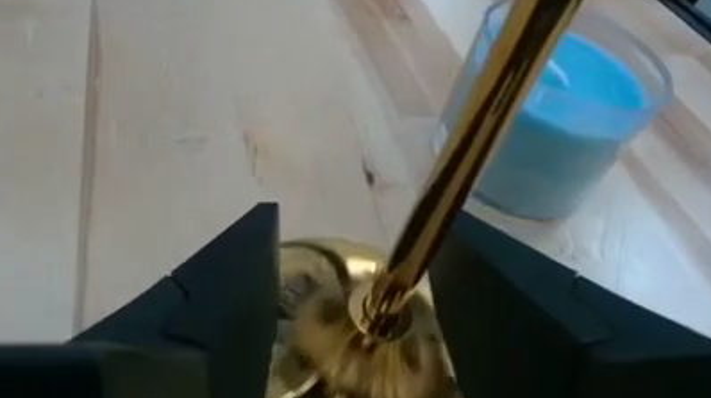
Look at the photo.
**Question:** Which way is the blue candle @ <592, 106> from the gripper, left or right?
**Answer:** Looks like right.

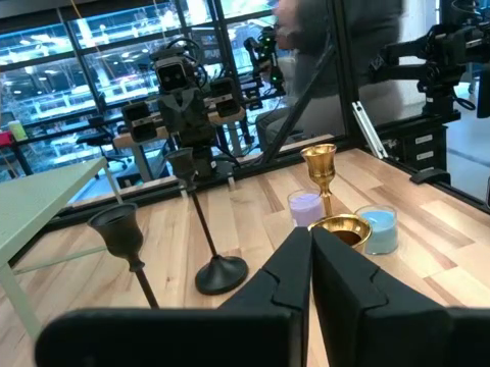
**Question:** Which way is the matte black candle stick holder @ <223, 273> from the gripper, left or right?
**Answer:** Looks like left.

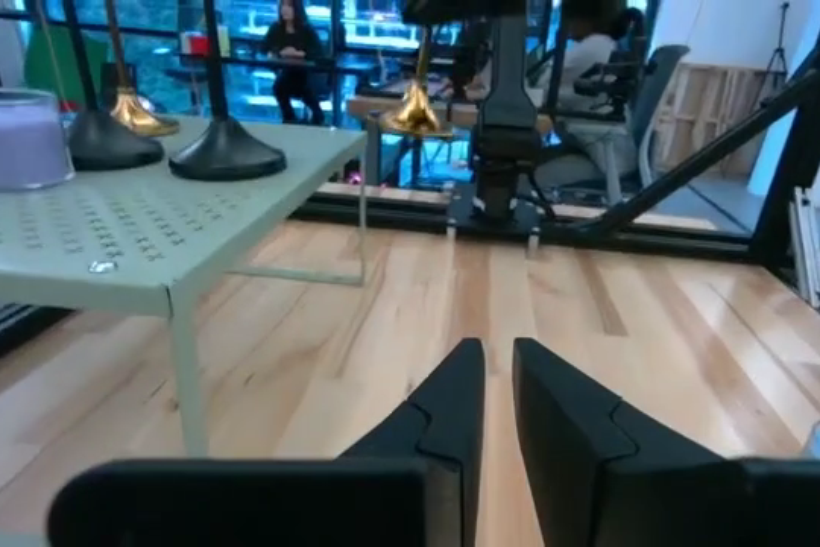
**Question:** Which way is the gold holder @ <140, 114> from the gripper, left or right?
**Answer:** Looks like left.

